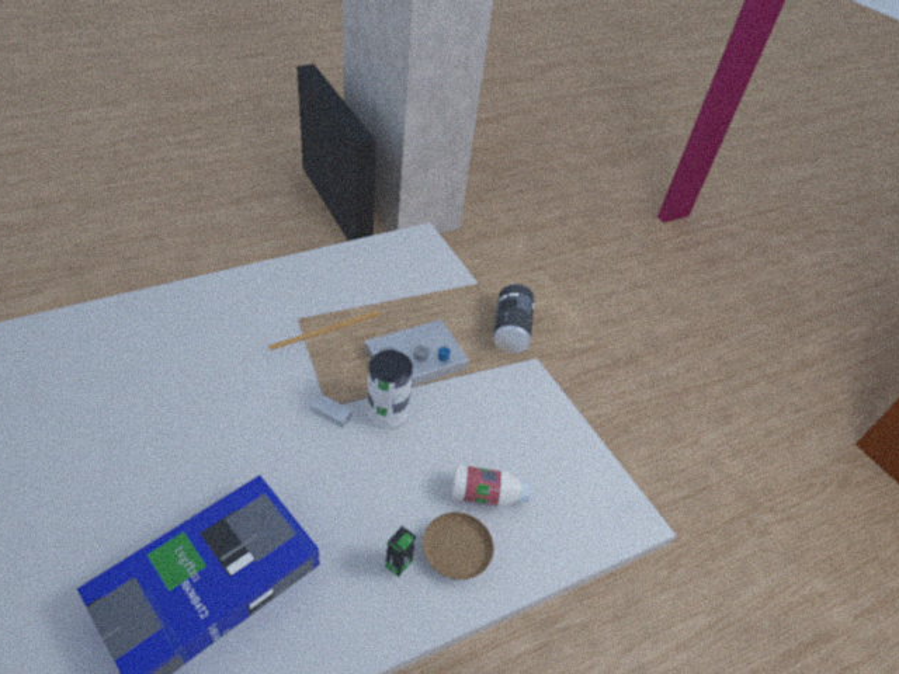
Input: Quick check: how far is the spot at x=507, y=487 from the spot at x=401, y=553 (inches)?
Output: 7.5 in.
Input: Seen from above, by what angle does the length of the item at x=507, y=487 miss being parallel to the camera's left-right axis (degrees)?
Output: 5 deg.
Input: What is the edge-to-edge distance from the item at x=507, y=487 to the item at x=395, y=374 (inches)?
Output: 4.7 in.
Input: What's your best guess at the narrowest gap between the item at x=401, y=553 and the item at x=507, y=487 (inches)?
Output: 4.1 in.
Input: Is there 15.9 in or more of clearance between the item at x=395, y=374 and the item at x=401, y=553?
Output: Nope.
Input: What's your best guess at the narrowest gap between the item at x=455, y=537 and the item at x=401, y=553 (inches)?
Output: 0.6 in.
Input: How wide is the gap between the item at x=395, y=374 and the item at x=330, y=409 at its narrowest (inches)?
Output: 0.9 in.
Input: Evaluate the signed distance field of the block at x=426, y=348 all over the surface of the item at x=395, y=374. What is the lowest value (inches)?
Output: 0.3 in.
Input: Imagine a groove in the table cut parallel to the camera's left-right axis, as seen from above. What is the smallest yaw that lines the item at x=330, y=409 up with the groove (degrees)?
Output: 28 deg.
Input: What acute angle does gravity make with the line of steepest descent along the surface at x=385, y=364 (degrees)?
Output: 90 deg.
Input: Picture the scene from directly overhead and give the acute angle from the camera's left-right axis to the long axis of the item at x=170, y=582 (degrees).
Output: 43 deg.
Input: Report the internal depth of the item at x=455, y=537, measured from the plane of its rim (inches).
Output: 0.5 in.
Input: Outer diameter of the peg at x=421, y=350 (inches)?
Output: 1.0 in.
